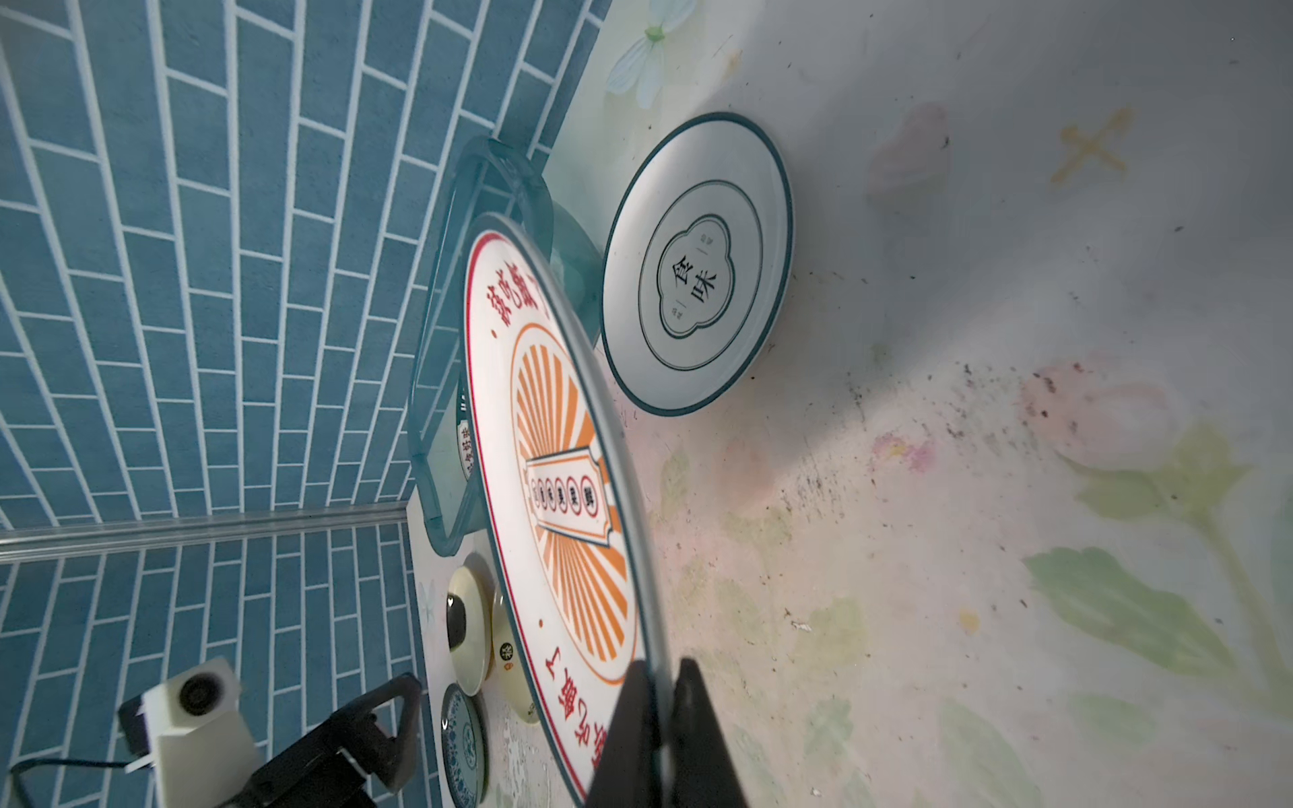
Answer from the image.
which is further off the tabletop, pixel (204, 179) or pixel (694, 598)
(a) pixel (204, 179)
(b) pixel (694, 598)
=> a
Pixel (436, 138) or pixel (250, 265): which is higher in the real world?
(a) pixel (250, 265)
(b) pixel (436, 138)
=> a
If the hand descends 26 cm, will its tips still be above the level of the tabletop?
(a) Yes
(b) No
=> b
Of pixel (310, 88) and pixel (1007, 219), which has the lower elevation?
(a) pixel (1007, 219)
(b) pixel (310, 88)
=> a
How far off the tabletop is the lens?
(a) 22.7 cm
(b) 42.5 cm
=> a
